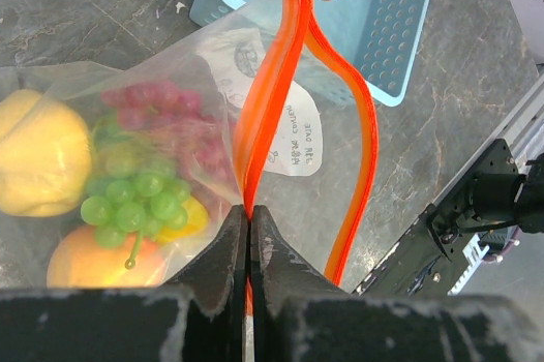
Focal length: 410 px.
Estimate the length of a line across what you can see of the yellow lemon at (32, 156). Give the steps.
Actual size ≈ 8.2 cm
Edge pixels: (32, 90), (32, 215)
Apparent size = 215 - 90 = 125 px
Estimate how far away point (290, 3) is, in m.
0.169
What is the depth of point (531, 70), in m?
0.644
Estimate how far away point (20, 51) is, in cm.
30.4
